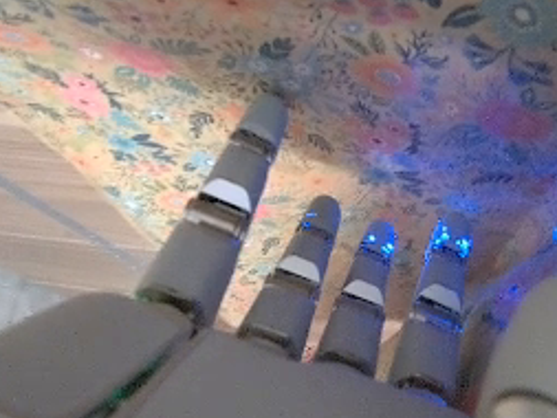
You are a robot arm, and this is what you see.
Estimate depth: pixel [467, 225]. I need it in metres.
It's 0.146m away.
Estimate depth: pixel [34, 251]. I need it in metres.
It's 0.523m away.
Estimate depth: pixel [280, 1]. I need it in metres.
It's 0.118m away.
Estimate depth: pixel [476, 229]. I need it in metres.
It's 0.148m away.
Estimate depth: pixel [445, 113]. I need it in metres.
It's 0.121m away.
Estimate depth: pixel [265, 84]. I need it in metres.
It's 0.142m away.
